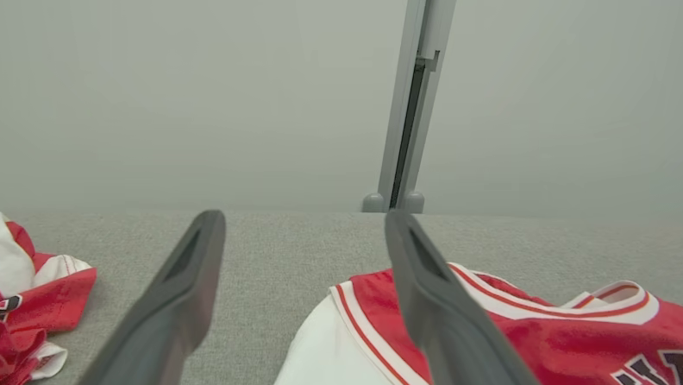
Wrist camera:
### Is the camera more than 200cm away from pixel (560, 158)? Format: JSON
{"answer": false}

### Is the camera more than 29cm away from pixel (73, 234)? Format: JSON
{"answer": true}

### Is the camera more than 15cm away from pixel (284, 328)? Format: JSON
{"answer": true}

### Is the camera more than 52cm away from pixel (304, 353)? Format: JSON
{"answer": false}

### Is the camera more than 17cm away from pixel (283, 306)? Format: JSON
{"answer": true}

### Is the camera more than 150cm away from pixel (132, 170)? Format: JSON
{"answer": false}

